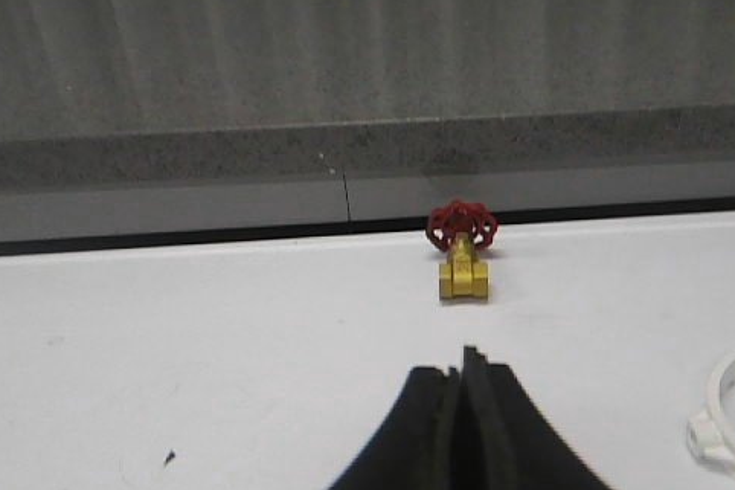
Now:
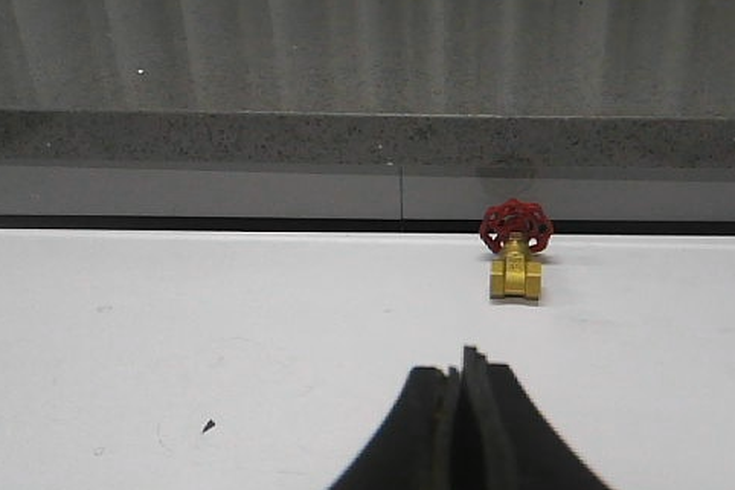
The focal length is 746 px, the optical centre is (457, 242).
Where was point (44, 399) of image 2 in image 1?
[4, 444]
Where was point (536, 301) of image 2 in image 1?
[484, 300]
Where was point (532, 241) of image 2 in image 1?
[478, 238]
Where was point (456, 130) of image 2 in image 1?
[396, 133]
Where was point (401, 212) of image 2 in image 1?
[347, 215]
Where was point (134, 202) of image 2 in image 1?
[77, 224]
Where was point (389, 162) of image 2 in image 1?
[332, 169]
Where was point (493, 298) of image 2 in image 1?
[442, 299]
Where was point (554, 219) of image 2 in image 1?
[496, 211]
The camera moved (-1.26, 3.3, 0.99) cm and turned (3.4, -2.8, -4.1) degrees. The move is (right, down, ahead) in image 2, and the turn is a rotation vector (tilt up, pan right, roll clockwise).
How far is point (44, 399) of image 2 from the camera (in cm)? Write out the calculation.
Match in image 1: (4, 444)
Lens distortion: small
With the camera's turn undone = (4, 444) rotated by (-3.4, 2.8, 4.1) degrees = (31, 454)
Disparity in y = 454 − 399 = 55 px
Pixels from centre = 454 − 242 = 212 px
Depth = (focal length × move down − pixels from centre × move ahead) / disparity = (746 × 3.3 − 212 × 0.99) / 55 = (2461.8 − 209.88) / 55 = 2251.92 / 55 = 40.9 cm
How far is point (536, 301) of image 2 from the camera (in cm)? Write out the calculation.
Match in image 1: (484, 300)
Lens distortion: small
With the camera's turn undone = (484, 300) rotated by (-3.4, 2.8, 4.1) degrees = (515, 348)
Disparity in y = 348 − 301 = 47 px
Pixels from centre = 348 − 242 = 106 px
Depth = (focal length × move down − pixels from centre × move ahead) / disparity = (746 × 3.3 − 106 × 0.99) / 47 = (2461.8 − 104.94) / 47 = 2356.86 / 47 = 50.1 cm
